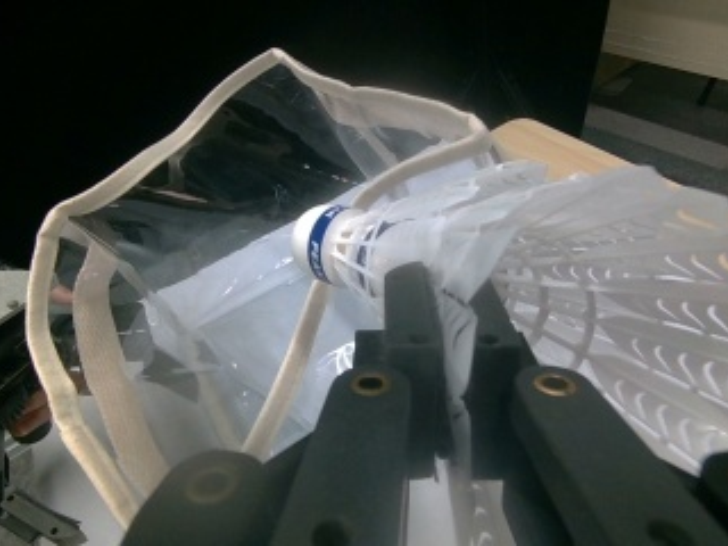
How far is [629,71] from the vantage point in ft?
6.39

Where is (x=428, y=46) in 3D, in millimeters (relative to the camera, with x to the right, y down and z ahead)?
(188, -651, 1408)

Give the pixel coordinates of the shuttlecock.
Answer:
[544,274]

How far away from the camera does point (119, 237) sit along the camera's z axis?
0.31 m

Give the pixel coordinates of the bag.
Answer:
[192, 274]

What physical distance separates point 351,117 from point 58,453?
1.085 feet

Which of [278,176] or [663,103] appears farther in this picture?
[663,103]

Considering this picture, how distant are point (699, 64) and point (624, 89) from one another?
1.715 feet

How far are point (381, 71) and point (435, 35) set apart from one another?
0.25m

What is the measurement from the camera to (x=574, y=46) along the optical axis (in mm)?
1256

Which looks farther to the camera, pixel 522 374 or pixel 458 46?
pixel 458 46

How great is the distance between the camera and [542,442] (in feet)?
0.20

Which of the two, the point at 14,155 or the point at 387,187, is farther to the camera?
the point at 14,155

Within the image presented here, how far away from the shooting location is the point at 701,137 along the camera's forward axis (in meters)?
1.57

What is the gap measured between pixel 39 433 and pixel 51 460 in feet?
0.24

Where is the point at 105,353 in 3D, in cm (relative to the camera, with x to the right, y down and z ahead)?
(-13.9, 4.4, 27.3)

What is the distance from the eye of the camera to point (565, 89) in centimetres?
136.4

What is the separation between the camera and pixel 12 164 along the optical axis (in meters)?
0.69

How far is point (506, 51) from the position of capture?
57.15 inches
